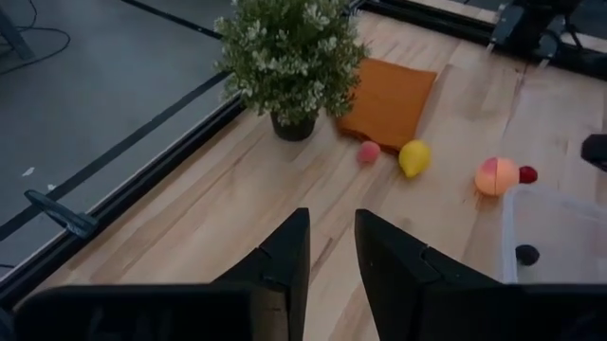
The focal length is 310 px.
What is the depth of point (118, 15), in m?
2.551
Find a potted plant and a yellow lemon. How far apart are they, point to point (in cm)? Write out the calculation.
Potted plant: pixel (294, 55), depth ≈ 33.5 cm
Yellow lemon: pixel (413, 155), depth ≈ 42.3 cm
Gap in the image plane ≈ 19.3 cm
Depth gap = 42.3 - 33.5 = 8.8 cm
Total distance = √(gap in the image plane² + depth gap²) = √(19.3² + 8.8²) = 21.2 cm
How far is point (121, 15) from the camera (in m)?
2.552
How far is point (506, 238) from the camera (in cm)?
31.7
